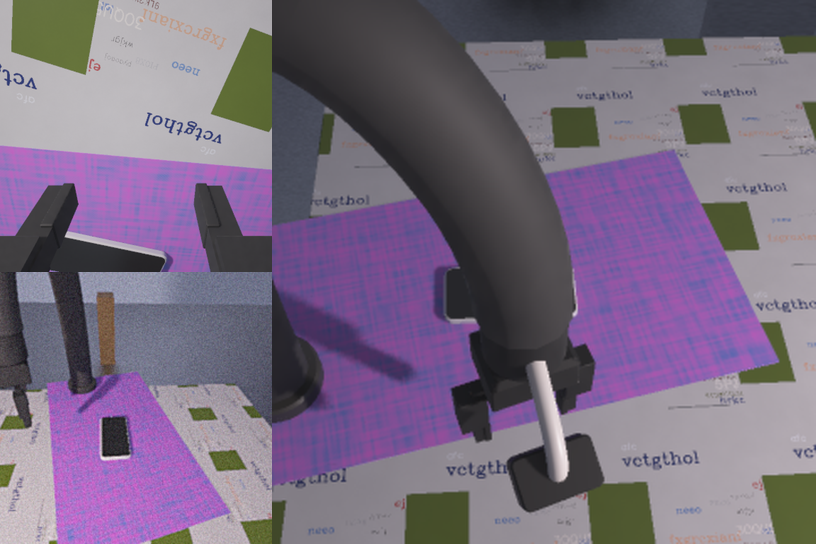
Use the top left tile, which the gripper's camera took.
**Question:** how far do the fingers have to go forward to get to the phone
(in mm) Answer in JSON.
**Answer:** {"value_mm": 78}

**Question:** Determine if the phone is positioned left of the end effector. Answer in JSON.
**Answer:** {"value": true}

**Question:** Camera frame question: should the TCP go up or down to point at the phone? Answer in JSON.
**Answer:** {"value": "down"}

